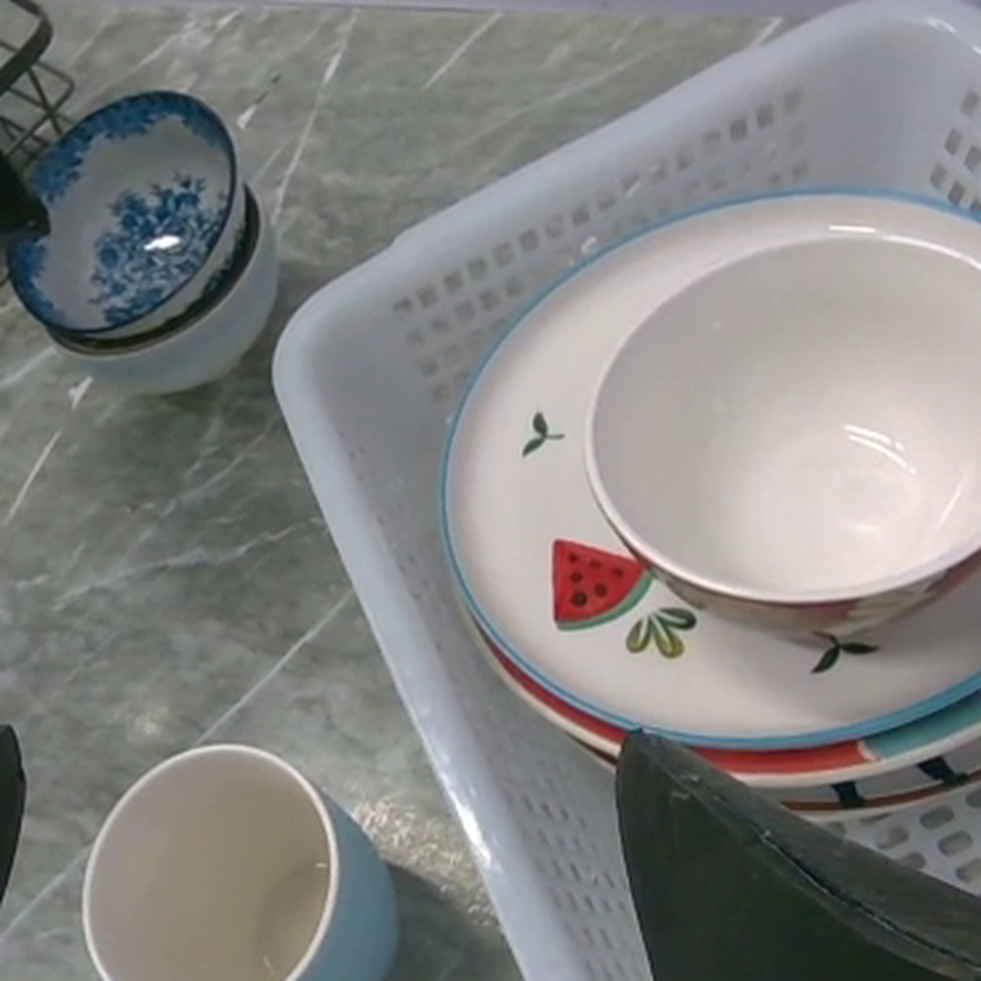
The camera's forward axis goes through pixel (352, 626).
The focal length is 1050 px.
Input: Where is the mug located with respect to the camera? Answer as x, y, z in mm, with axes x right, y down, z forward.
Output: (-41, 99, 379)
